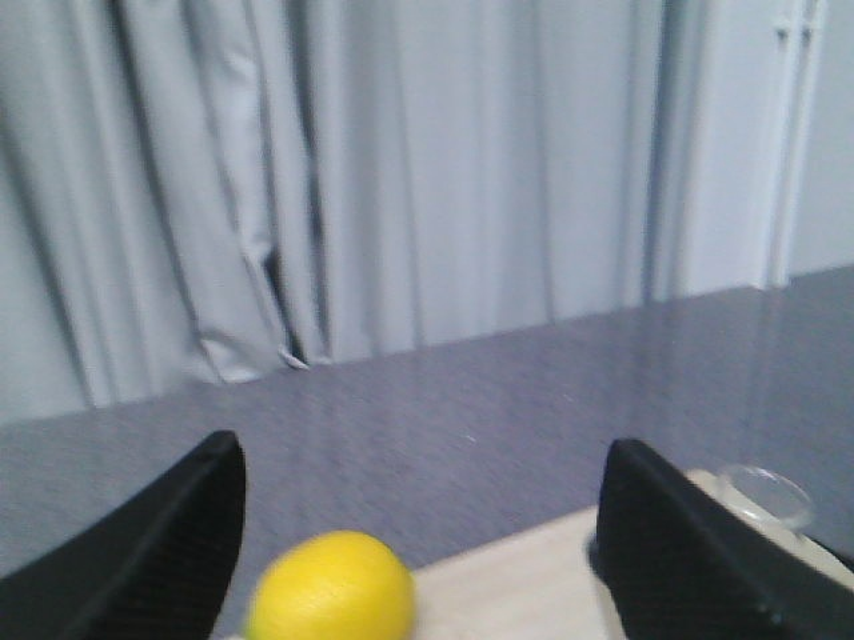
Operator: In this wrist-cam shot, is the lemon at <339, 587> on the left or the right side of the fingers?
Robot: left
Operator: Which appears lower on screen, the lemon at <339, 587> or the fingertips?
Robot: the lemon at <339, 587>
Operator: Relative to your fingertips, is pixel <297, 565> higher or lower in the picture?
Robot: lower
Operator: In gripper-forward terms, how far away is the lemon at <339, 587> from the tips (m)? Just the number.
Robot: 0.149
